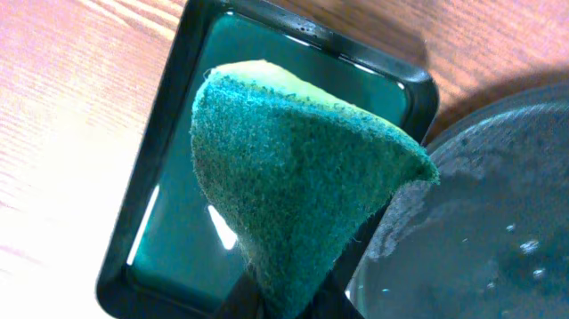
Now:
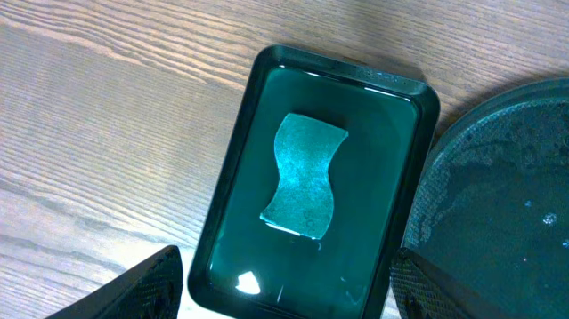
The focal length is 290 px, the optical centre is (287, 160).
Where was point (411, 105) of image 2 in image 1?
[402, 92]
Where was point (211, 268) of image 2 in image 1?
[134, 266]
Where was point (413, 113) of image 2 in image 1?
[402, 102]
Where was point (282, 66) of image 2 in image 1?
[231, 13]
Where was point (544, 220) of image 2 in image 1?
[523, 247]
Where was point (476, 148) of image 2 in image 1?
[470, 157]
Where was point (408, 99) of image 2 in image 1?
[399, 85]
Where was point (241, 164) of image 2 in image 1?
[173, 145]
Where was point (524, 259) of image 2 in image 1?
[490, 284]
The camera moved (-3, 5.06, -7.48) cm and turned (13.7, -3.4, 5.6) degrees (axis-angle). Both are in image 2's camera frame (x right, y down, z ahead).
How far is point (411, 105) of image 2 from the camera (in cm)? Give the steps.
Match in image 1: (402, 92)
Lens distortion: small
Corrected for the turn = (402, 92) rotated by (-13.7, 3.4, -5.6) degrees = (415, 150)
Disparity in y = 150 - 105 = 45 px
Pixels from centre = 150 - 160 = -10 px
Depth = (focal length · move down - pixels from centre · move ahead) / disparity = (290 · 5.06 - (-10) · (-7.48)) / 45 = (1467.4 - 74.8) / 45 = 1392.6 / 45 = 30.9 cm
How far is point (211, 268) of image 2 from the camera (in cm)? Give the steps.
Match in image 1: (134, 266)
Lens distortion: small
Corrected for the turn = (134, 266) rotated by (-13.7, 3.4, -5.6) degrees = (152, 365)
Disparity in y = 365 - 268 = 97 px
Pixels from centre = 365 - 160 = 205 px
Depth = (focal length · move down - pixels from centre · move ahead) / disparity = (290 · 5.06 - 205 · (-7.48)) / 97 = (1467.4 - (-1533.4)) / 97 = 3000.8 / 97 = 30.9 cm
